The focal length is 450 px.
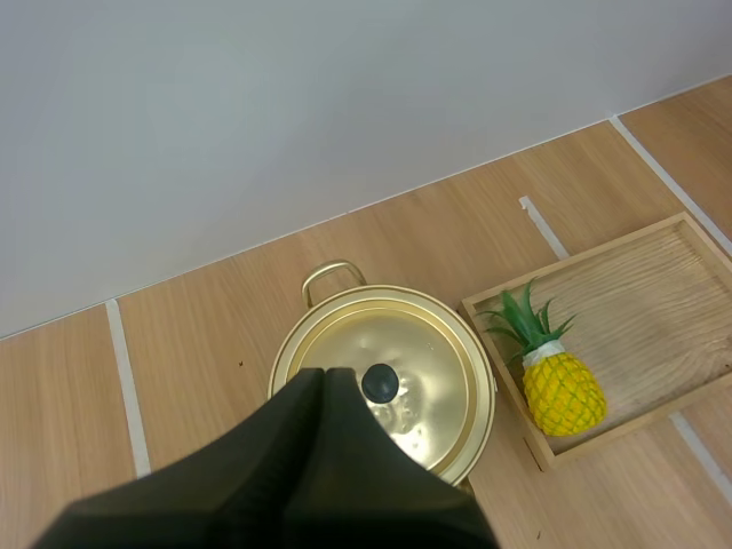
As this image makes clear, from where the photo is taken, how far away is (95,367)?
0.427 meters

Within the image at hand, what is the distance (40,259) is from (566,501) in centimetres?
48.1

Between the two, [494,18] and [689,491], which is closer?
[494,18]

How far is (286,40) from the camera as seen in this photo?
28.1 cm

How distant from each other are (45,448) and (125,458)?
75 mm

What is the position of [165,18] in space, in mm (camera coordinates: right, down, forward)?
(-114, -139, 241)

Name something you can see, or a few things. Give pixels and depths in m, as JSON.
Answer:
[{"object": "pot", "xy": [428, 355], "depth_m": 0.352}]

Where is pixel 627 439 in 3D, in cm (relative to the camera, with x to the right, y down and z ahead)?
(22.1, 14.6, 38.5)

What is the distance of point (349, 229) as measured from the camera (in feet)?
1.605

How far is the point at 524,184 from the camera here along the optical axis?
20.01 inches

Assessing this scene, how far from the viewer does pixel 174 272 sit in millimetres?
463

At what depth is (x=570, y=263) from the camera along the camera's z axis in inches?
17.22

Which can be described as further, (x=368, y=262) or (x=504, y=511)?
(x=368, y=262)

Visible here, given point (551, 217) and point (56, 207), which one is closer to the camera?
point (56, 207)

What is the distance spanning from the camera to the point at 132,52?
0.249 metres

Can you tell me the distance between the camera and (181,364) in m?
0.427

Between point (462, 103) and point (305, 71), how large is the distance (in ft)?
0.537

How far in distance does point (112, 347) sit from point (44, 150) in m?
0.222
